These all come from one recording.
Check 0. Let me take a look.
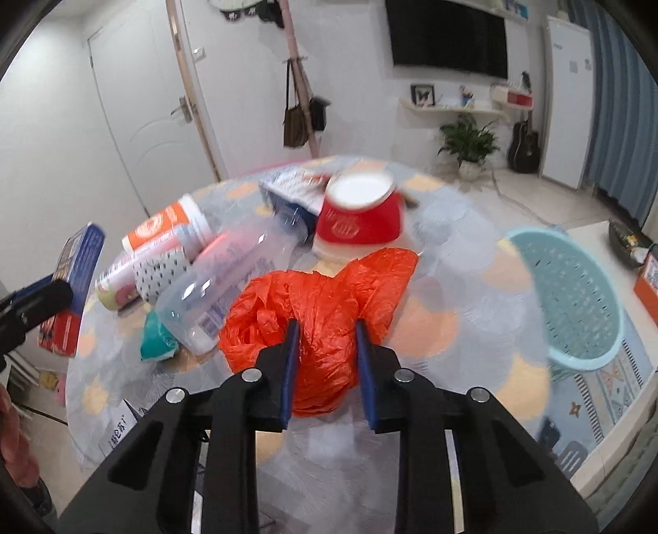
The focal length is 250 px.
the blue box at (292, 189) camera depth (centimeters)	26.6
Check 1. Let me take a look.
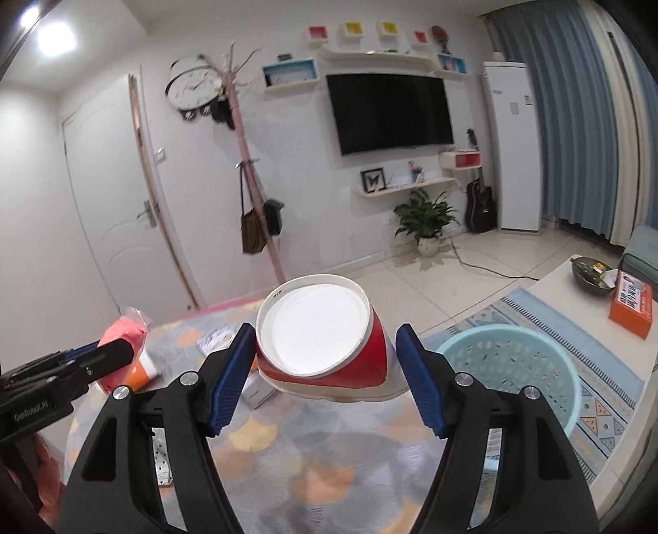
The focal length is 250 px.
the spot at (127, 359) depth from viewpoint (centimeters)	11.5
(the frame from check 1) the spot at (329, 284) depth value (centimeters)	11.0
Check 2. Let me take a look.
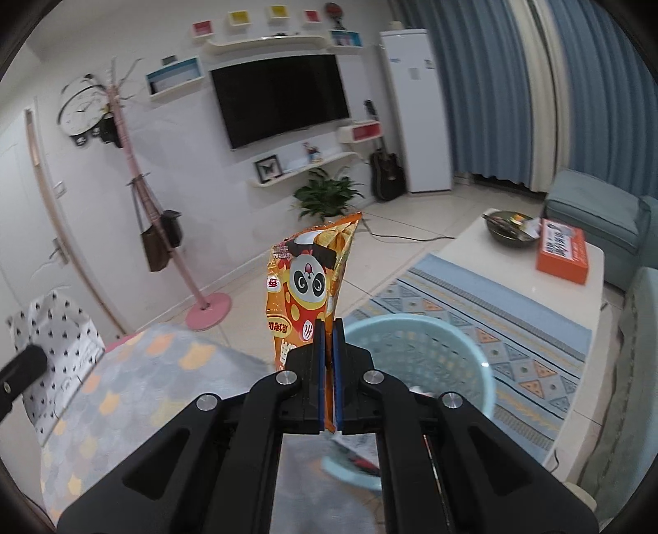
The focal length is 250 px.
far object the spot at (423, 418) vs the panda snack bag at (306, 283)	panda snack bag at (306, 283)
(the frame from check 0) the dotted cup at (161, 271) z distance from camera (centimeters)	19.6
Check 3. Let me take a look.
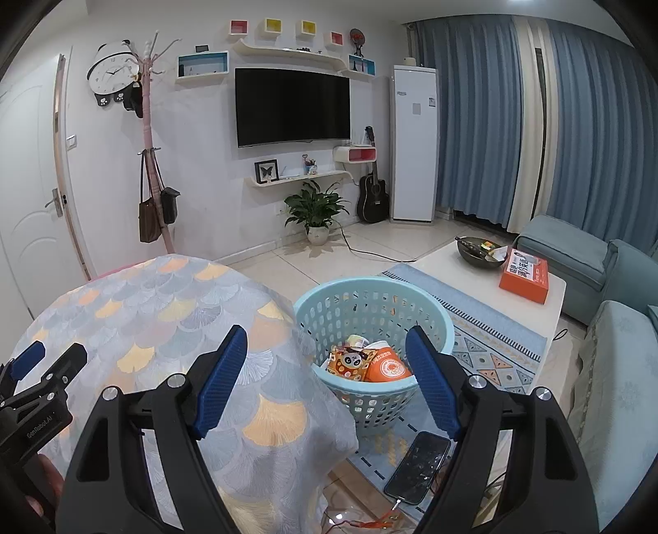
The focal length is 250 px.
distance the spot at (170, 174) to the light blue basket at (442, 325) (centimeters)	177.6
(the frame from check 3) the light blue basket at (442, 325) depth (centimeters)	38.1
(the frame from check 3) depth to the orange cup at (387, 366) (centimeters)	41.4
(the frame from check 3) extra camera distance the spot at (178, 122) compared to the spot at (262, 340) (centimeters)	103.5
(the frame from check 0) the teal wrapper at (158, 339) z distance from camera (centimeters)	16.6
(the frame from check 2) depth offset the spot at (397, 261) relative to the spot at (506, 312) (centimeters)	100.8
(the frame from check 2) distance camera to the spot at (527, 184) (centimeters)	177.4
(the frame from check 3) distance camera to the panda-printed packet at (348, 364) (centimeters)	43.5
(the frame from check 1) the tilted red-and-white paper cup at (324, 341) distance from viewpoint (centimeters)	9.1
